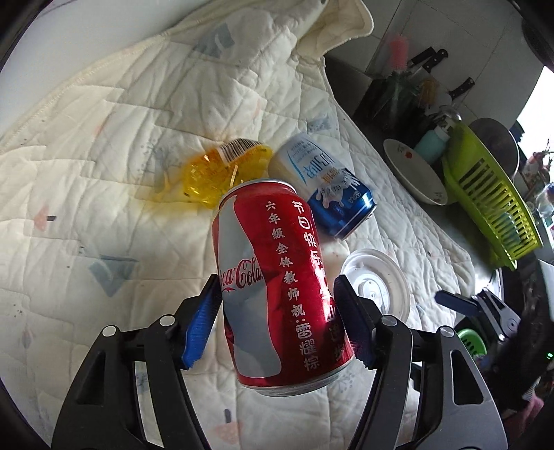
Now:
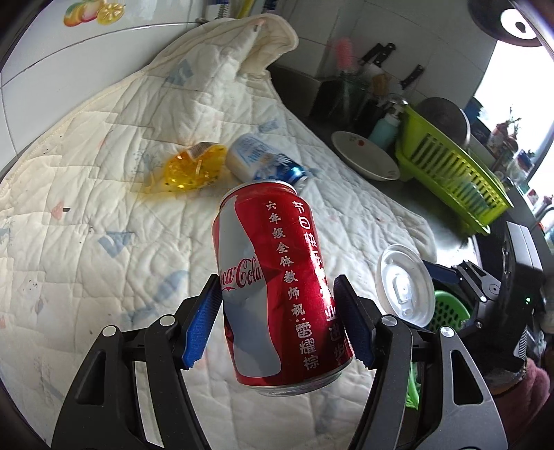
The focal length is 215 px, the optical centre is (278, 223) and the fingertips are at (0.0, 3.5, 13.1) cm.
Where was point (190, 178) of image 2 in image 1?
[221, 191]
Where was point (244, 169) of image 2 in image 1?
[297, 185]
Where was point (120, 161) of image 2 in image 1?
[122, 155]
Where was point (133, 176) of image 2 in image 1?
[140, 177]
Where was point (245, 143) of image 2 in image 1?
[301, 148]
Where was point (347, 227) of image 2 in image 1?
[402, 265]
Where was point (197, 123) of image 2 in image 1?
[235, 111]
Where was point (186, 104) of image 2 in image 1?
[221, 83]
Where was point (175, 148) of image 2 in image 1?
[200, 143]
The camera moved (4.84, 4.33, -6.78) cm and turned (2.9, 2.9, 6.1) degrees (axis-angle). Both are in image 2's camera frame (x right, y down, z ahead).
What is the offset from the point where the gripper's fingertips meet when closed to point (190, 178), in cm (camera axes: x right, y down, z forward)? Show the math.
Same point in image 1: (221, 191)
Lens distortion: too large to triangulate
Estimated depth: about 25.3 cm
Right of the camera: about -11.2 cm
Down from the camera: about -5.8 cm
From the fingertips = (right, down, depth) - fingertips = (-11.2, -5.8, 25.3) - (0.0, 3.5, 13.1) = (-11.2, -9.3, 12.2) cm
Between the fingers? no
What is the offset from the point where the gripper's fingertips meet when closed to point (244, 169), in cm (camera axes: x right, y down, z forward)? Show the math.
Same point in image 1: (297, 185)
Lens distortion: small
With the camera's turn undone = (297, 185) rotated by (-2.9, -2.9, -6.1) degrees = (282, 195)
Shift in x = 282 - 244 = 38 px
Pixels from centre = 282 - 278 = 4 px
Depth = (focal length * move right - pixels from centre * move ahead) / shift = (215 * 4.84 - 4 * (-6.78)) / 38 = (1040.6 - (-27.12)) / 38 = 1067.72 / 38 = 28.1 cm
Right of the camera: about -4.7 cm
Down from the camera: about -7.4 cm
From the fingertips = (right, down, depth) - fingertips = (-4.7, -7.4, 28.1) - (0.0, 3.5, 13.1) = (-4.7, -10.9, 15.0) cm
Between the fingers? no
